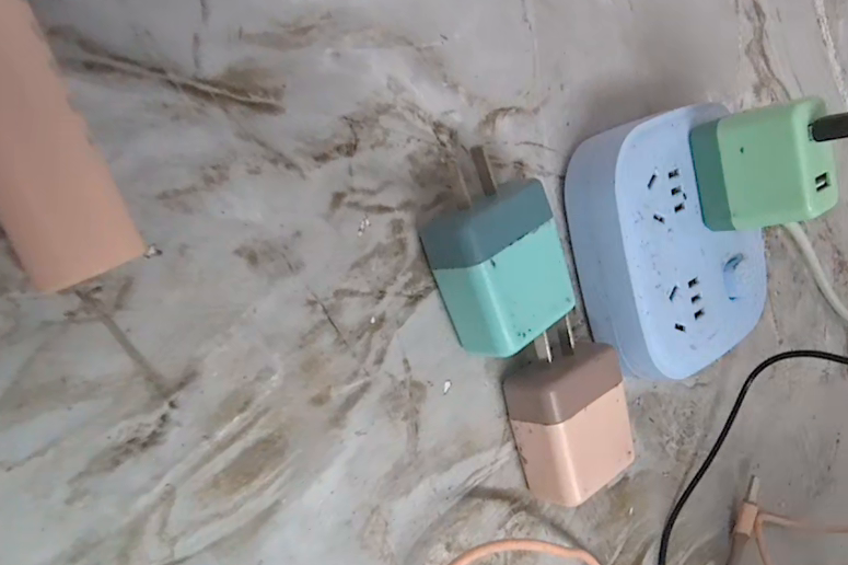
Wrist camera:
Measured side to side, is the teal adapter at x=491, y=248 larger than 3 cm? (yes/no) Yes
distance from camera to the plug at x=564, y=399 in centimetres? 25.5
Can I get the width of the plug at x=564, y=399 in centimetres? 4.4
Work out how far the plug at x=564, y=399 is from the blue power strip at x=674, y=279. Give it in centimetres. 7.2
